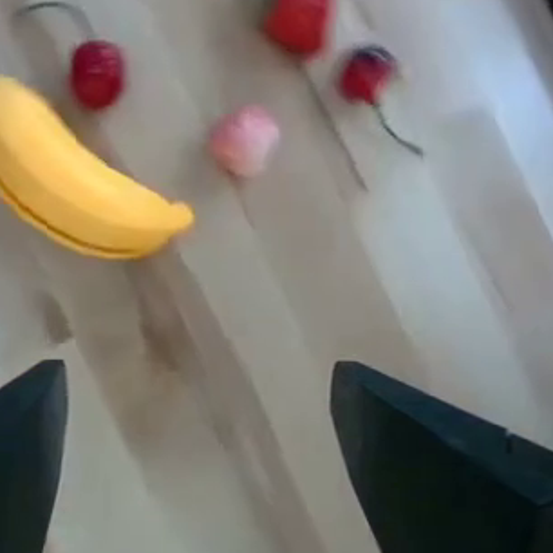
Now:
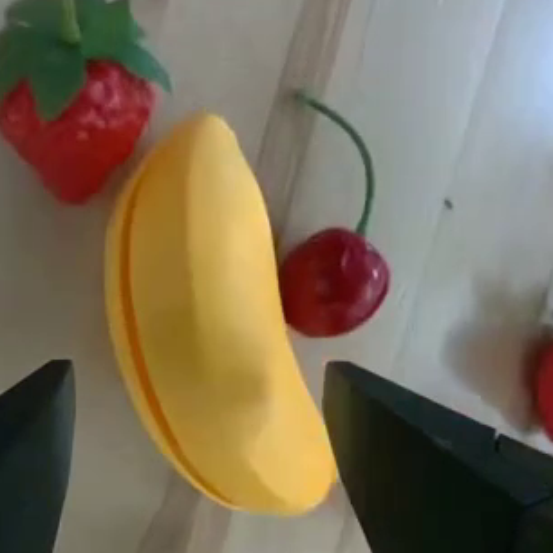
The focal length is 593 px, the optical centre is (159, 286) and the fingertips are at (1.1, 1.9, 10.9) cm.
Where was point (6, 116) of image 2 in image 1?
out of view
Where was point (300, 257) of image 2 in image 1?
[75, 69]
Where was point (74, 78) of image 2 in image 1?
out of view
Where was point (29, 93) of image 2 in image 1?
out of view
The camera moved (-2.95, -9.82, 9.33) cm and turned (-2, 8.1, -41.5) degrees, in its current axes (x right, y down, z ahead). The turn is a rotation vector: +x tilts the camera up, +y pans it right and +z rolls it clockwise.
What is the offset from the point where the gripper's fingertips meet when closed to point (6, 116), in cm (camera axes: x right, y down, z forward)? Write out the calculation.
Same point in image 1: out of view, so can't triangulate
Depth ≈ 10.5 cm
Right of the camera = (x − centre x) × depth ÷ focal length = (6 − 159) × 10.5 ÷ 593 = -2.7 cm
Down from the camera = (y − centre y) × depth ÷ focal length = (116 − 286) × 10.5 ÷ 593 = -3.0 cm
From the fingertips = (right, down, depth) − fingertips = (-2.7, -3.0, 10.5) − (1.1, 1.9, 10.9) = (-3.8, -4.9, -0.4) cm
Is that point where the fingertips would close? no
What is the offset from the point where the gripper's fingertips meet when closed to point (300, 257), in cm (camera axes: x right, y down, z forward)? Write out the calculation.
Same point in image 1: (75, 69)
Lens distortion: small
Corrected for the turn = (75, 69) rotated by (2, -8.1, 41.5) degrees = (172, 14)
Parallax in y = 14 − 257 = -243 px
Pixels from centre = 14 − 286 = -272 px
Depth = (focal length × move down − pixels from centre × move ahead) ÷ parallax = (593 × (-9.82) − (-272) × 9.33) ÷ (-243) = (-5823.26 − (-2537.76)) ÷ (-243) = -3285.5 ÷ (-243) = 13.5 cm
Right of the camera = (x − centre x) × depth ÷ focal length = (300 − 159) × 13.5 ÷ 593 = 3.2 cm
Down from the camera = (y − centre y) × depth ÷ focal length = (257 − 286) × 13.5 ÷ 593 = -0.7 cm
From the fingertips = (right, down, depth) − fingertips = (3.2, -0.7, 13.5) − (1.1, 1.9, 10.9) = (2.1, -2.6, 2.6) cm
Is that point where the fingertips would close? no
